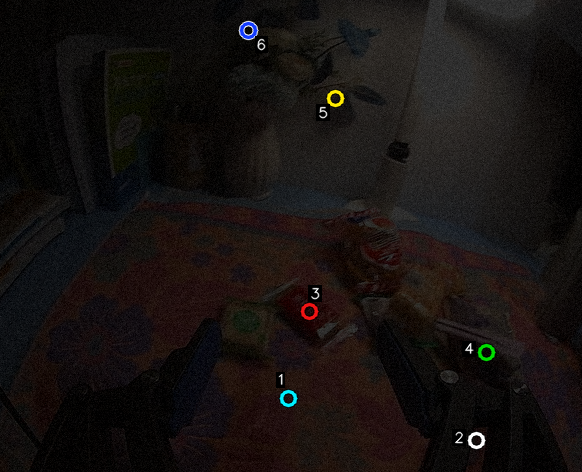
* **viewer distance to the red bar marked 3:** 24 cm
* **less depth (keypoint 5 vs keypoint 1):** keypoint 1
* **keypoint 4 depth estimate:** 19 cm
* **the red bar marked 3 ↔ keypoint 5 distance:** 36 cm
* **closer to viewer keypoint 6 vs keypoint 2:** keypoint 2
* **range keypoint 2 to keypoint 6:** 60 cm
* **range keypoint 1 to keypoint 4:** 19 cm
